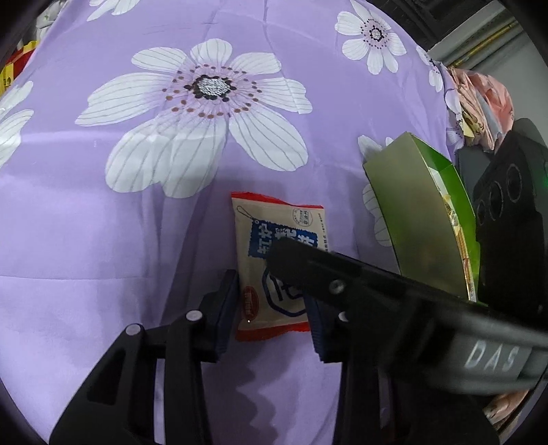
is pixel (290, 156) closer than 30 centimeters to the camera
Reply YES or NO.
Answer:
YES
Point to a snack packet, then give the depth in cm. Not visible? Then just say 'missing'.
Answer:
(291, 226), 13.5 centimeters
